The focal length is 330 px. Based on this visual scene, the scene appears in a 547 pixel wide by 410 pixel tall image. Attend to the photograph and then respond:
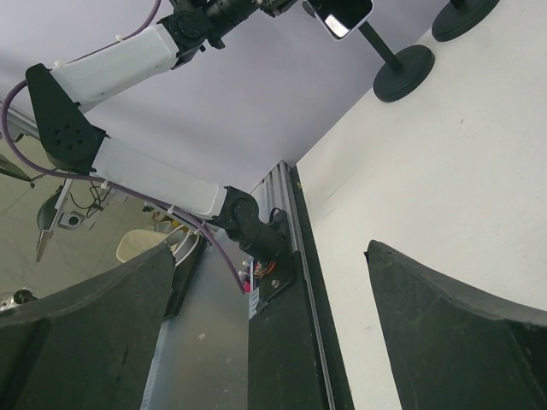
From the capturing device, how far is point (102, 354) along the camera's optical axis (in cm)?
8.7

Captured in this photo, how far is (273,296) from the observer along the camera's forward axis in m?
0.536

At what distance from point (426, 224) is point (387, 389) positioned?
0.183m

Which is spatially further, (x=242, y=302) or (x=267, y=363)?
(x=242, y=302)

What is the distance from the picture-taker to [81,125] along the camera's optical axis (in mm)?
421

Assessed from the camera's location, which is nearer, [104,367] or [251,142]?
[104,367]

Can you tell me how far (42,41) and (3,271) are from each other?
2.077 meters

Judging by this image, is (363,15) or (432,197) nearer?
(432,197)

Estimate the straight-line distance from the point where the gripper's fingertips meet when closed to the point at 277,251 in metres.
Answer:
0.441

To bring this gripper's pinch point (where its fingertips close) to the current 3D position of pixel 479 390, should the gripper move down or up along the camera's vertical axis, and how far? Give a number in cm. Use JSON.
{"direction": "down", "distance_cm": 2.1}

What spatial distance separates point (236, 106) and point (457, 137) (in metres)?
0.502

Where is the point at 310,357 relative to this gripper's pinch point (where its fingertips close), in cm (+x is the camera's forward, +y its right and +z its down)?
(25.9, 4.6, 16.5)

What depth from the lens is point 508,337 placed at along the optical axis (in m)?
0.060

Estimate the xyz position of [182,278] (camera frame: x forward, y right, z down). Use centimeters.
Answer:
(89.1, -24.6, 18.4)

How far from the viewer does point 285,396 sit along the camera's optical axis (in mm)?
404

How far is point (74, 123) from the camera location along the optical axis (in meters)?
0.417

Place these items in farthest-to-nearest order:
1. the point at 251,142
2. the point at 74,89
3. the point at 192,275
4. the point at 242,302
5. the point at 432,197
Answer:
the point at 192,275
the point at 251,142
the point at 242,302
the point at 74,89
the point at 432,197

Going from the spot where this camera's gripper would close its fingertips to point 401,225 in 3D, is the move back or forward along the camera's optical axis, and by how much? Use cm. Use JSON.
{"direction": "forward", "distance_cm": 26.5}

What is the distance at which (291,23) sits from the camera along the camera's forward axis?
0.682 meters

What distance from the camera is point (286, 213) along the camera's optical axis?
664 mm

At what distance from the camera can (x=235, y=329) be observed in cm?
58.1

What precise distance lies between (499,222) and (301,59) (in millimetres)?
553

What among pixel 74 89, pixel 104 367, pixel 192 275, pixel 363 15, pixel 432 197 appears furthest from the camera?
pixel 192 275

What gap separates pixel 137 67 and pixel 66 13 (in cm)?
32.4

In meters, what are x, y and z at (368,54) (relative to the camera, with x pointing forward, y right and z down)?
(0.723, 0.206, -0.339)

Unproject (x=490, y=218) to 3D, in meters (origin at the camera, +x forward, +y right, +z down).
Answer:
(0.326, 0.213, 0.009)
